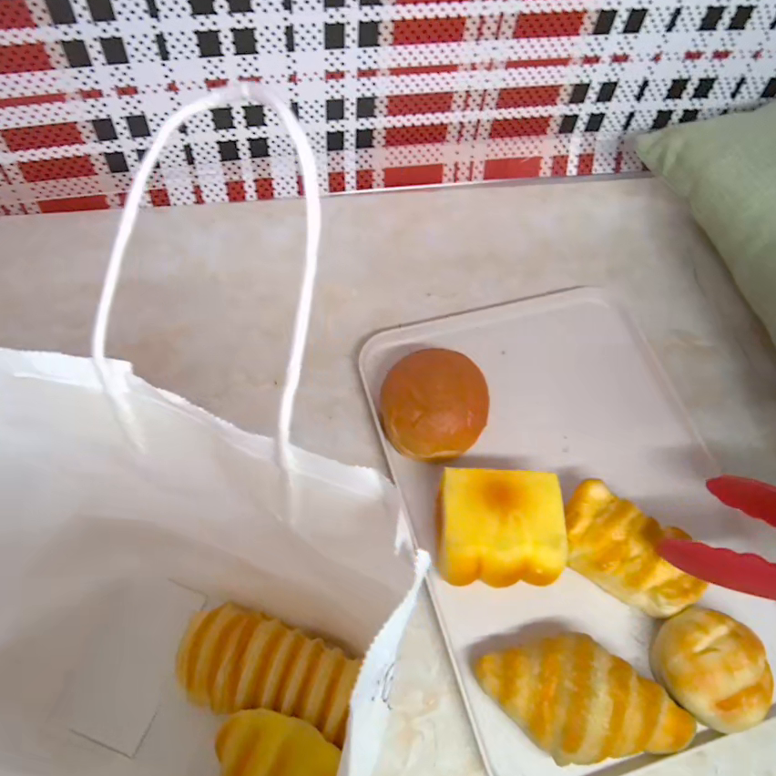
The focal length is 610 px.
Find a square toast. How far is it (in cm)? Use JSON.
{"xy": [498, 527], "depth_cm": 44.6}
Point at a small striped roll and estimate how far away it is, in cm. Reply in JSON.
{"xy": [715, 670], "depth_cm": 41.3}
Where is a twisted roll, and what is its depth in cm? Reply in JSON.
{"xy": [629, 547], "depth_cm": 45.5}
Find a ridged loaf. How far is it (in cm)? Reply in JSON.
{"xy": [263, 670], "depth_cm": 40.7}
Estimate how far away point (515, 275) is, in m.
0.615
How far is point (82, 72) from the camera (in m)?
0.527
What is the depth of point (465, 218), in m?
0.646
